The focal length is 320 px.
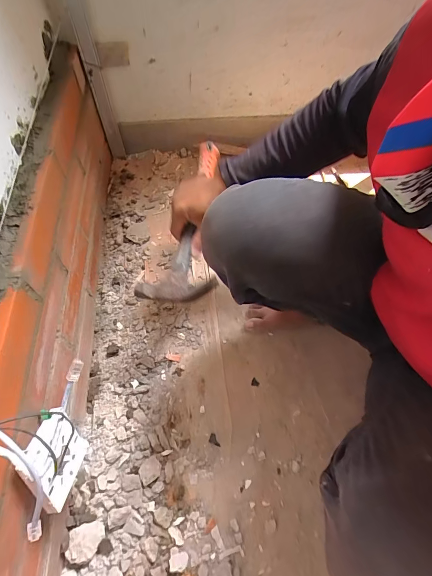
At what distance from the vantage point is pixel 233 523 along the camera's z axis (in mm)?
502

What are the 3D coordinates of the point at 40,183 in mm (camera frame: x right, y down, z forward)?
(-263, -157, 480)

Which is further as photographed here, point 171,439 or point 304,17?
point 304,17

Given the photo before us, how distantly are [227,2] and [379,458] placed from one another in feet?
2.686

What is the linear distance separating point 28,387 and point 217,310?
1.211 feet

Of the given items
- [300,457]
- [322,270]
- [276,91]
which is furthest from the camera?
[276,91]

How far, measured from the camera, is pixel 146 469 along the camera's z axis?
524 millimetres

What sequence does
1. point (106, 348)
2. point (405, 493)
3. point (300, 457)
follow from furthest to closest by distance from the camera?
point (106, 348), point (300, 457), point (405, 493)

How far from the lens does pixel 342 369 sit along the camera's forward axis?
631mm

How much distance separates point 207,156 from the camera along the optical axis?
587 mm

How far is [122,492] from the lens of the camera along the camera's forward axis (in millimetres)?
506

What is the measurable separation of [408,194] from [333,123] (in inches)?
11.34

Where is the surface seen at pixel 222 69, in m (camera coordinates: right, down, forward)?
(0.015, -0.530, 0.773)

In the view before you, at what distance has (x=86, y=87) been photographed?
69.1cm

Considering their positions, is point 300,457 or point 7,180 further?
point 300,457

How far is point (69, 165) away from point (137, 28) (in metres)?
0.325

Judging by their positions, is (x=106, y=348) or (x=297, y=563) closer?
(x=297, y=563)

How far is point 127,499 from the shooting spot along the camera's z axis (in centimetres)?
50.2

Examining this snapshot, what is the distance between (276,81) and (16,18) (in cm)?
57.5

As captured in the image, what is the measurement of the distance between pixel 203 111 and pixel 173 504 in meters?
0.875

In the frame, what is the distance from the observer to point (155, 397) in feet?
1.933

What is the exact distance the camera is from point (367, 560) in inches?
8.06

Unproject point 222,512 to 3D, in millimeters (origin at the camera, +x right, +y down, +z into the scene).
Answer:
(10, 358, 508)
